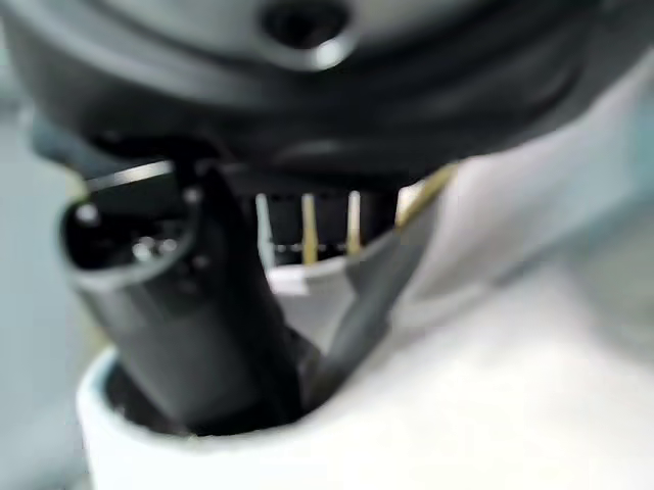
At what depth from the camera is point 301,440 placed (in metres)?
0.07

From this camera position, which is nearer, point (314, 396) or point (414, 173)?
point (414, 173)

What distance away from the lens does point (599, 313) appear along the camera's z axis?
0.09 metres

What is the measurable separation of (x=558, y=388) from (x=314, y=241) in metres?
0.10

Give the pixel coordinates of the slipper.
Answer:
[491,409]

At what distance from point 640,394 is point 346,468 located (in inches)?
2.52

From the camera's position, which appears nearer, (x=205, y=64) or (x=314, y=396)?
(x=205, y=64)

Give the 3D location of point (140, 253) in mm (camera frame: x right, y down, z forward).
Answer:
(-37, -1, 63)

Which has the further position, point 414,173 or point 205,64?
point 414,173

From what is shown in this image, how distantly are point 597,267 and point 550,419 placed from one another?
0.06 metres

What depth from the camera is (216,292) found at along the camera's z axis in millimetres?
62

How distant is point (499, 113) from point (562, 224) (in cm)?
9.4

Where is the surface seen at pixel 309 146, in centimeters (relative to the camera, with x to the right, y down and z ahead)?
(-0.3, -1.9, 5.4)

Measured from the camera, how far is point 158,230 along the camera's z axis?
0.205 feet

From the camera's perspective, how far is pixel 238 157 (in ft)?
0.19

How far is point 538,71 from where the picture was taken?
1.89 inches

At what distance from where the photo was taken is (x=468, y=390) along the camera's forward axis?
7.6cm

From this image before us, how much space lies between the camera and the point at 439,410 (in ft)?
0.24
